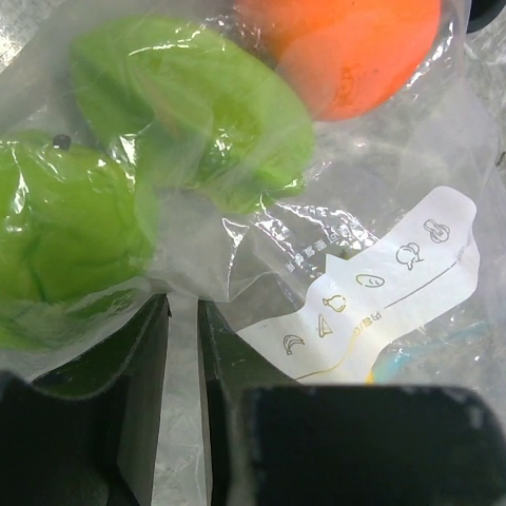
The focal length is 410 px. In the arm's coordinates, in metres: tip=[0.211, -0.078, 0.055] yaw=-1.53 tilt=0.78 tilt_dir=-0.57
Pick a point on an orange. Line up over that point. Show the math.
Orange: at (346, 53)
Going straight down, the gripper lands at: (135, 270)
Gap right in the image ~ 0.052 m
Gap up in the image ~ 0.086 m
Image right, in the arm's axes = (cos(yaw), sin(yaw)) = (cos(-1.53), sin(-1.53)) = (0.041, -0.999)
Image up, in the arm's axes = (-sin(yaw), cos(yaw)) = (0.999, 0.041)
Move = gap right * image right + gap up * image up = 0.052 * (0.041, -0.999) + 0.086 * (0.999, 0.041) = (0.088, -0.048) m
Goal = tip + move = (0.211, -0.078) + (0.088, -0.048) = (0.299, -0.126) m
Length of the move = sqrt(0.088**2 + (-0.048)**2) = 0.100 m
Already lined up (within 0.02 m)? 0.100 >= 0.02, so no
